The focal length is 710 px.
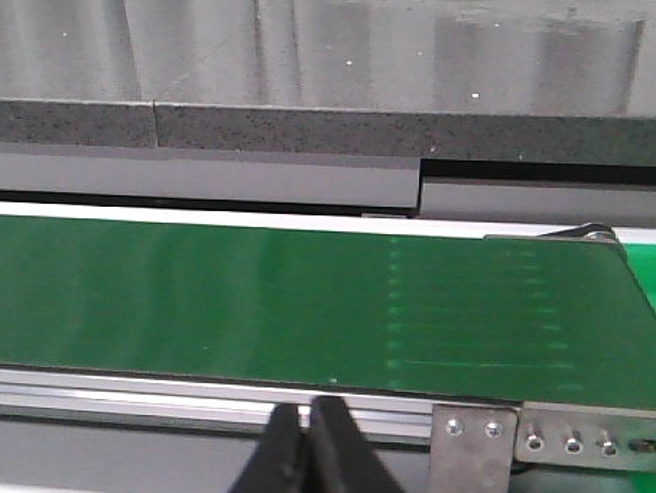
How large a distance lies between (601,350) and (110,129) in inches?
17.16

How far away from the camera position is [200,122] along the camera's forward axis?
58.8cm

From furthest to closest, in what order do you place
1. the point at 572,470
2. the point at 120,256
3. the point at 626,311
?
the point at 120,256 > the point at 626,311 > the point at 572,470

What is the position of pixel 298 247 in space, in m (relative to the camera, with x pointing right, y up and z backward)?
(-0.017, -0.001, -0.413)

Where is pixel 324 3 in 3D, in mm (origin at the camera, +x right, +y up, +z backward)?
(-6, 362, -1074)

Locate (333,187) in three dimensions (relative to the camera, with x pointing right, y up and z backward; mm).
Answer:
(4, 51, -617)

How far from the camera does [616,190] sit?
1.947 feet

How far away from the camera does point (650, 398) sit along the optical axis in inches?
11.63

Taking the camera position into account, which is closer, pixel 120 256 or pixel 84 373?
pixel 84 373

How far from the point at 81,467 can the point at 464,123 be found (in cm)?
37.5

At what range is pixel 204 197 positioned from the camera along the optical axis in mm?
635

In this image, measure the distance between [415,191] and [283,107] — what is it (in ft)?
0.435

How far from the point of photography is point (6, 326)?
1.106 ft

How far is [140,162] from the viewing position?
0.620m

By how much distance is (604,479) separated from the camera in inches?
13.83

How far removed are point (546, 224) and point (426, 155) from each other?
4.79 inches

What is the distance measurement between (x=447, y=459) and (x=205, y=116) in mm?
376

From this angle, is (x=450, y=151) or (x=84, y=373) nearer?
(x=84, y=373)

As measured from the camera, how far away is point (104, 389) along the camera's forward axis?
1.023 feet

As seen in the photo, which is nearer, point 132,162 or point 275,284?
point 275,284

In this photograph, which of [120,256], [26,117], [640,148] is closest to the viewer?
[120,256]

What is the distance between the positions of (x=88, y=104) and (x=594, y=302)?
429mm

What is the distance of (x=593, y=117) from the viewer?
0.554m
